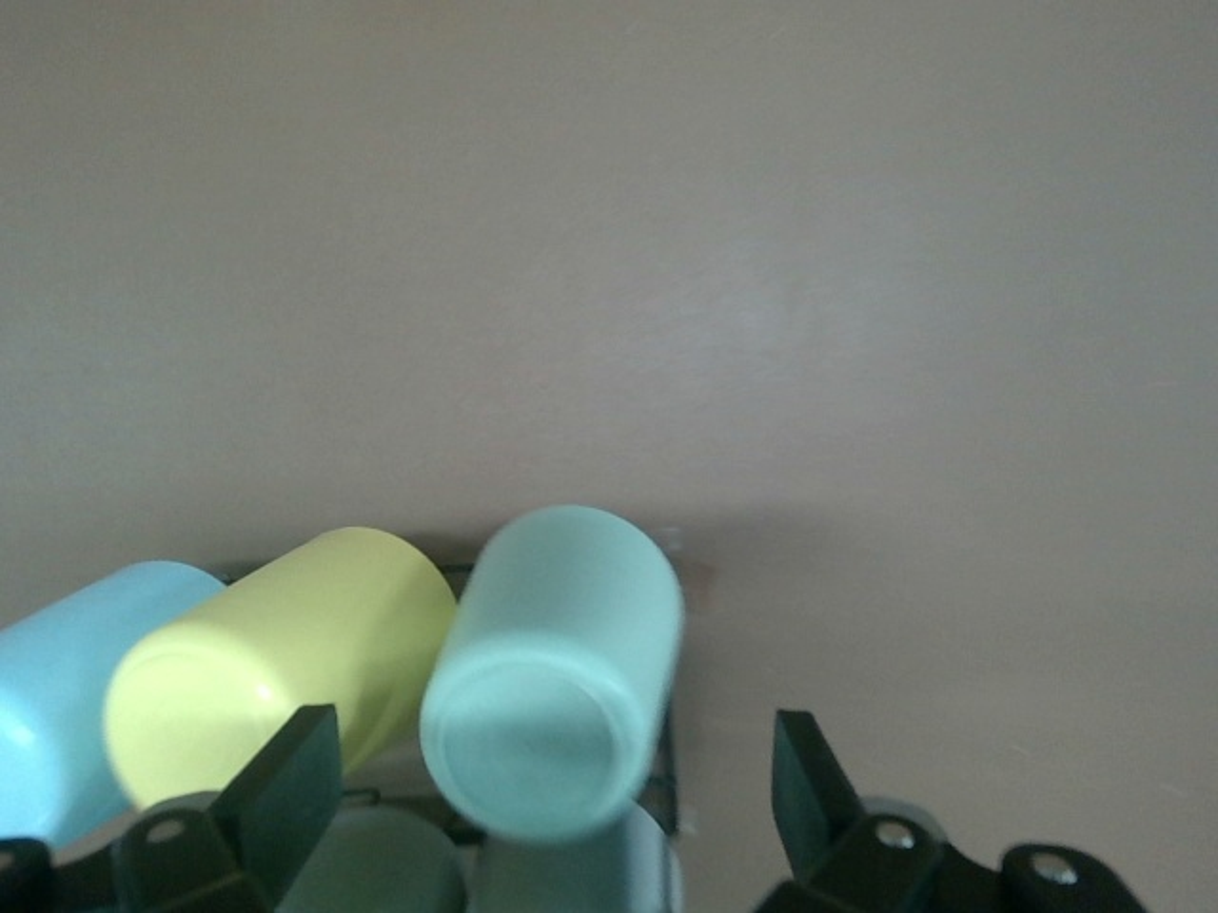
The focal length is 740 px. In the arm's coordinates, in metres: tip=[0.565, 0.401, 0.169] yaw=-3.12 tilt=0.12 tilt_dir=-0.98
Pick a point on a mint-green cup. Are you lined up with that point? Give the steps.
Mint-green cup: pixel (554, 674)
Where the gripper would land: (571, 706)
Offset right in the picture ≈ -0.004 m
Offset up in the picture ≈ 0.008 m
Picture right, in the arm's axes = (cos(yaw), sin(yaw)) = (cos(-3.12), sin(-3.12)) = (-1.000, -0.022)
Picture up, in the arm's axes = (-sin(yaw), cos(yaw)) = (0.022, -1.000)
Move = offset right · picture right + offset up · picture up = -0.004 · (-1.000, -0.022) + 0.008 · (0.022, -1.000) = (0.004, -0.008) m
Goal = tip + move = (0.565, 0.401) + (0.004, -0.008) = (0.569, 0.393) m
Distance to move = √(0.004² + (-0.008)²) = 0.009 m
Lined up (within 0.02 m)? 0.009 < 0.02, so yes
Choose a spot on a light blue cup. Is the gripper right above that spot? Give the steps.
Light blue cup: pixel (77, 666)
Where the gripper would land: (571, 706)
Offset right in the picture ≈ -0.139 m
Offset up in the picture ≈ 0.004 m
Picture right, in the arm's axes = (cos(yaw), sin(yaw)) = (cos(-3.12), sin(-3.12)) = (-1.000, -0.022)
Picture up, in the arm's axes = (-sin(yaw), cos(yaw)) = (0.022, -1.000)
Move = offset right · picture right + offset up · picture up = -0.139 · (-1.000, -0.022) + 0.004 · (0.022, -1.000) = (0.139, -0.001) m
Goal = tip + move = (0.565, 0.401) + (0.139, -0.001) = (0.704, 0.400) m
Distance to move = √(0.139² + (-0.001)²) = 0.139 m
Lined up (within 0.02 m)? 0.139 ≥ 0.02, so no
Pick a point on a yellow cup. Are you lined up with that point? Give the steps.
Yellow cup: pixel (276, 666)
Where the gripper would land: (571, 706)
Offset right in the picture ≈ -0.074 m
Offset up in the picture ≈ 0.009 m
Picture right, in the arm's axes = (cos(yaw), sin(yaw)) = (cos(-3.12), sin(-3.12)) = (-1.000, -0.022)
Picture up, in the arm's axes = (-sin(yaw), cos(yaw)) = (0.022, -1.000)
Move = offset right · picture right + offset up · picture up = -0.074 · (-1.000, -0.022) + 0.009 · (0.022, -1.000) = (0.074, -0.007) m
Goal = tip + move = (0.565, 0.401) + (0.074, -0.007) = (0.639, 0.394) m
Distance to move = √(0.074² + (-0.007)²) = 0.074 m
Lined up (within 0.02 m)? 0.074 ≥ 0.02, so no
